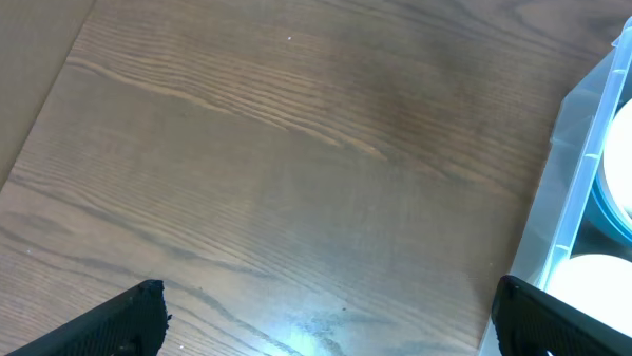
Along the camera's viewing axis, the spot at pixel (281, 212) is 43.9 cm out.
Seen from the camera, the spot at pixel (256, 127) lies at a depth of 46.5 cm.
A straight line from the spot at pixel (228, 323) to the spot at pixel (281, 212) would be 14.9 cm long.
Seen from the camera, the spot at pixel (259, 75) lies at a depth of 48.0 cm.
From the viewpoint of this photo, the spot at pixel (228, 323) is 42.2 cm away.
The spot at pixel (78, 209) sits 47.9 cm from the camera.
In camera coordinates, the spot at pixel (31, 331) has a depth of 45.5 cm.
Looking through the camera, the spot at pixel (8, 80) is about 53.7 cm away.
